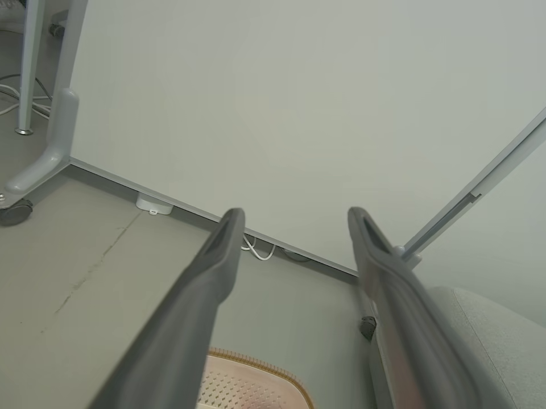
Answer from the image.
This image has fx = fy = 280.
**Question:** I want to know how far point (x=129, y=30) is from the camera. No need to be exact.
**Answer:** I'd estimate 0.56 m.

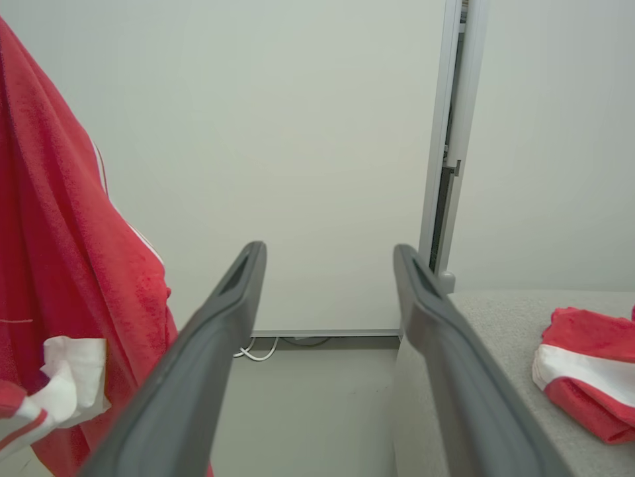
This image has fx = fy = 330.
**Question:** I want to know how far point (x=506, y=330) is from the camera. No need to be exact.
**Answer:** I'd estimate 0.37 m.

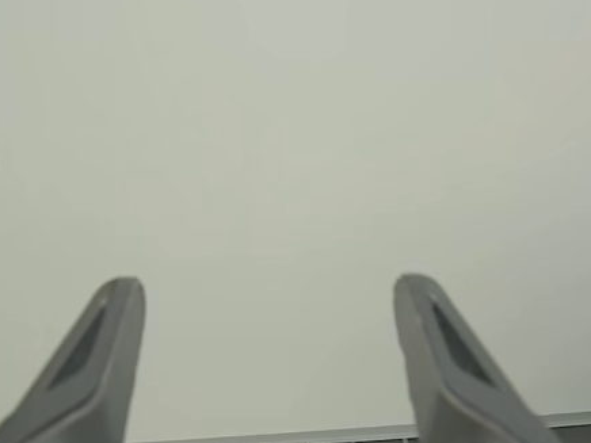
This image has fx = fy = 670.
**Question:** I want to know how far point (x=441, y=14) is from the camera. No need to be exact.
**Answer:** I'd estimate 0.64 m.

